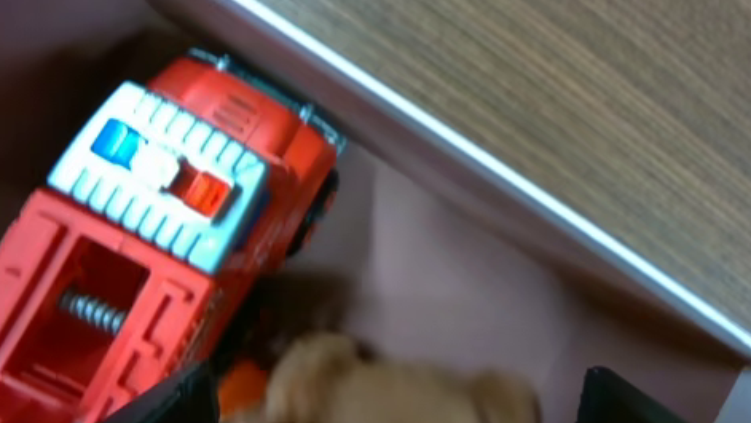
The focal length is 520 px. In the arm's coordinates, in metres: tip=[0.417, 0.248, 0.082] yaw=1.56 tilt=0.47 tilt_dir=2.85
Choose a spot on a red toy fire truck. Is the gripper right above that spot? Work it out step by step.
Red toy fire truck: at (187, 195)
Going straight down, the gripper lands at: (373, 301)
Gap right in the picture ≈ -0.044 m
Gap up in the picture ≈ 0.036 m
Picture right, in the arm's axes = (cos(yaw), sin(yaw)) = (cos(1.56), sin(1.56)) = (0.011, 1.000)
Picture up, in the arm's axes = (-sin(yaw), cos(yaw)) = (-1.000, 0.011)
Move = gap right × picture right + gap up × picture up = -0.044 × (0.011, 1.000) + 0.036 × (-1.000, 0.011) = (-0.036, -0.044) m
Target = tip + move = (0.417, 0.248) + (-0.036, -0.044) = (0.381, 0.204) m
Length of the move = √((-0.036)² + (-0.044)²) = 0.057 m
Lined up (within 0.02 m)? 0.057 ≥ 0.02, so no
